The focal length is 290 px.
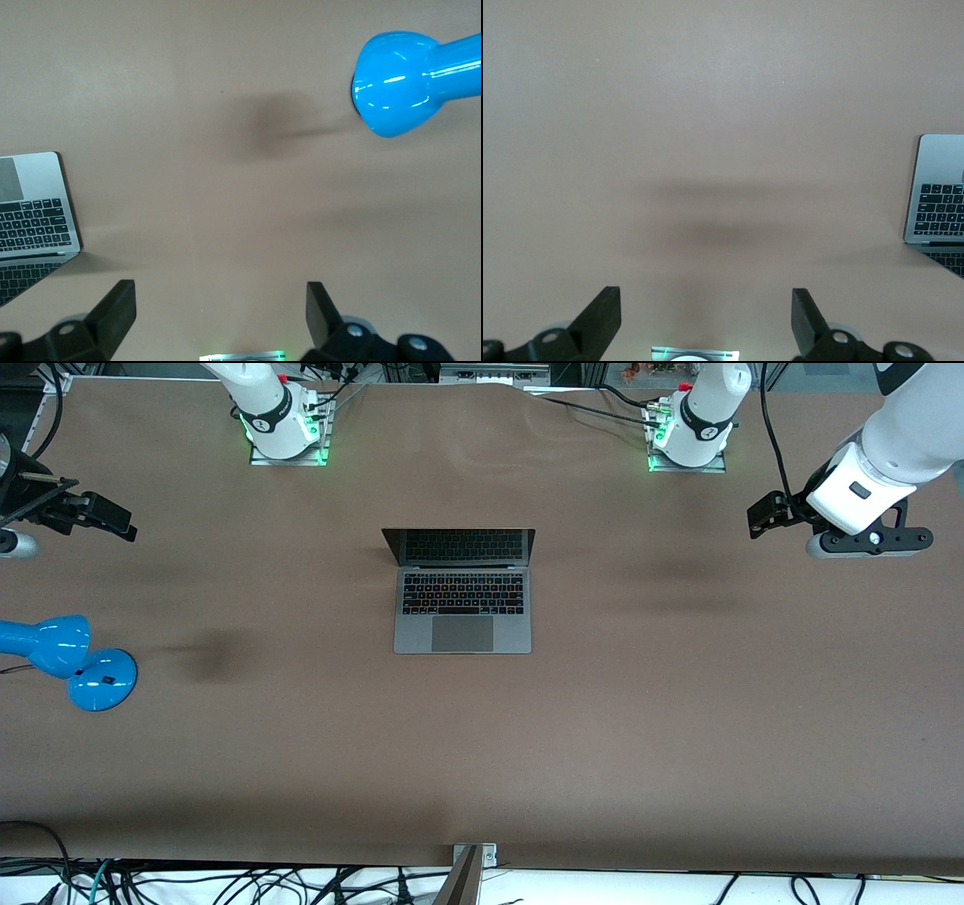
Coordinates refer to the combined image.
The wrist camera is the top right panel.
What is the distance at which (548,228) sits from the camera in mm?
592

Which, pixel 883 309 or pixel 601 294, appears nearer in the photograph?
pixel 601 294

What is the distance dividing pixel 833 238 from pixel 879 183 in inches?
5.33

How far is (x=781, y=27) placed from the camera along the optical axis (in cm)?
48.8

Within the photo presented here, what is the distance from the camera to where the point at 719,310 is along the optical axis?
2.035 feet

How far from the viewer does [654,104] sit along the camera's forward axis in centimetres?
52.6

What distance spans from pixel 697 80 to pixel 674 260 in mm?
353

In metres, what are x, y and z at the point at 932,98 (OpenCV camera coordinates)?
(0.361, -0.150, 0.506)

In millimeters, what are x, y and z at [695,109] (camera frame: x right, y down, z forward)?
(-54, -133, 525)

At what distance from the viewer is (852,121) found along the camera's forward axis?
0.520 metres

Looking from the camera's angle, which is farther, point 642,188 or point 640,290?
point 640,290

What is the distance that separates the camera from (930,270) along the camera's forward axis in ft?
1.903

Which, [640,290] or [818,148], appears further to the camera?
[640,290]

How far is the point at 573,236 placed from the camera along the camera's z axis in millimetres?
593

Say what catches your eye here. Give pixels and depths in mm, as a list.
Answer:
- laptop (941, 196): 541 mm

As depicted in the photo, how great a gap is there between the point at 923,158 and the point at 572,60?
65.8cm

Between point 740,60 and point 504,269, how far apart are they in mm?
648

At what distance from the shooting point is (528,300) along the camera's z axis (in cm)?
63.2
